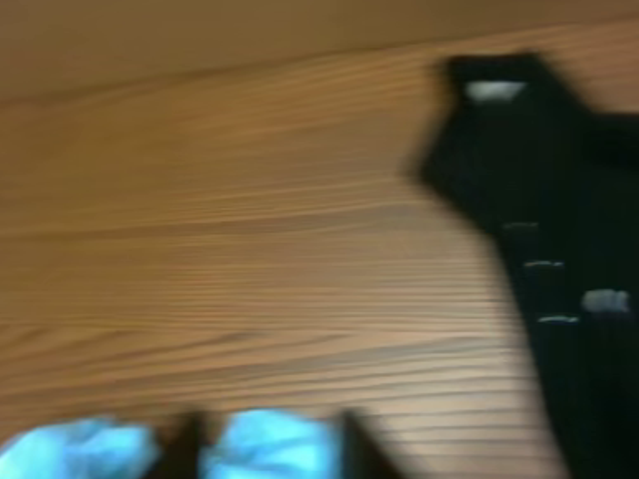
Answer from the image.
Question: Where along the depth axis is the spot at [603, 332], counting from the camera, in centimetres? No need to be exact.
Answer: Around 36cm.

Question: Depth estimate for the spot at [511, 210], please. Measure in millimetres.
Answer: I'd say 399mm.

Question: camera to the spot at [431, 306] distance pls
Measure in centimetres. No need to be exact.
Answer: Its depth is about 39cm.

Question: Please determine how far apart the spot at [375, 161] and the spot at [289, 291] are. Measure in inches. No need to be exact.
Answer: Straight line: 5in.

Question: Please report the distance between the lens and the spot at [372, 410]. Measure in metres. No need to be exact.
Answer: Looks like 0.37m.

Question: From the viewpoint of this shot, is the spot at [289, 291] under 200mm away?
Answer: Nope.

